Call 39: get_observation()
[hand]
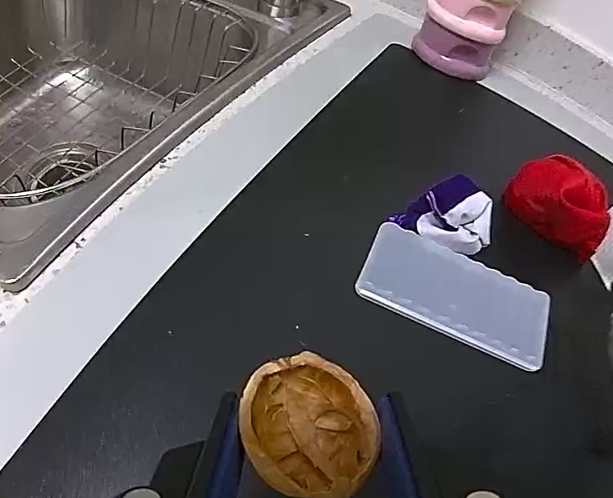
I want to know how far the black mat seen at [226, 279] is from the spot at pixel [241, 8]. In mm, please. 313
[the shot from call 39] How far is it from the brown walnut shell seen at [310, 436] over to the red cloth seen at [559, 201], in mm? 231
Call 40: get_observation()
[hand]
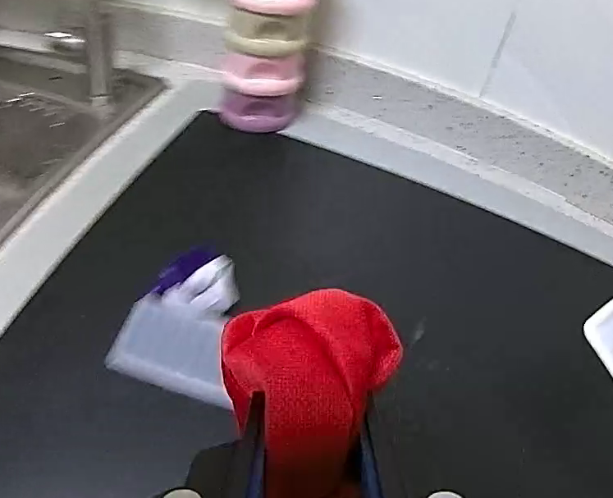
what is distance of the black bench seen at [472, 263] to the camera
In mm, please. 401
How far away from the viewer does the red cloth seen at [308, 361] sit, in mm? 108
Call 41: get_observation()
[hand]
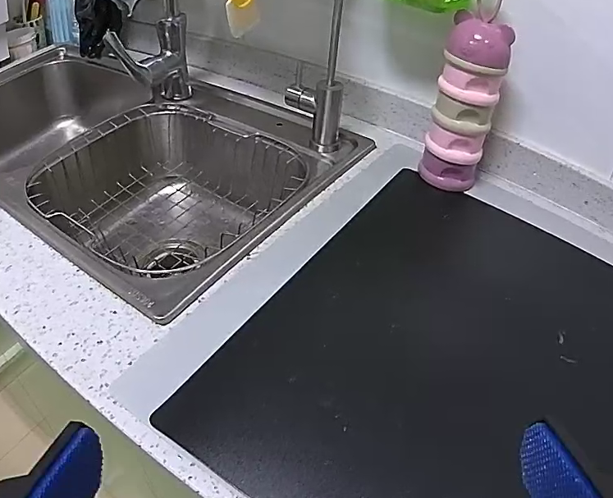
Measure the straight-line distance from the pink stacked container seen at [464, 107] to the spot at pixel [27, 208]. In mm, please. 528
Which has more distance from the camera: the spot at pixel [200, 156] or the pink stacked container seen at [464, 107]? spot at pixel [200, 156]
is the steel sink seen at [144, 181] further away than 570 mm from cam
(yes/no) yes
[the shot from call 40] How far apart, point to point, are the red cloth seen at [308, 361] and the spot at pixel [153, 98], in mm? 449
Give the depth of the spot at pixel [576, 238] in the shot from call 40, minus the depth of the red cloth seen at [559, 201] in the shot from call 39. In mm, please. 174
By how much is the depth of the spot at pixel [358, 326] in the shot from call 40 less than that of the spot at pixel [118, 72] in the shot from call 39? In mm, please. 401
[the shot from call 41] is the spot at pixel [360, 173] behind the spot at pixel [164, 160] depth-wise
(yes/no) no
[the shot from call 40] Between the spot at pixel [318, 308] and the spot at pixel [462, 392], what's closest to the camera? spot at pixel [318, 308]
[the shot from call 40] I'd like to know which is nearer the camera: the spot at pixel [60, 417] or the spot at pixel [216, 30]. spot at pixel [60, 417]
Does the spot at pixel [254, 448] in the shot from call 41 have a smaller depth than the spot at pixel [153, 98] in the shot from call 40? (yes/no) yes
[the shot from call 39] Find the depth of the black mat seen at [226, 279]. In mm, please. 248
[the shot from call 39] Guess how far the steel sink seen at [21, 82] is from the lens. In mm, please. 496
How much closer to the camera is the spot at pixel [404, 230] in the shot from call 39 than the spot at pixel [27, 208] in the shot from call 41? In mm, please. 268
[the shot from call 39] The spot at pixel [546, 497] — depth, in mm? 203
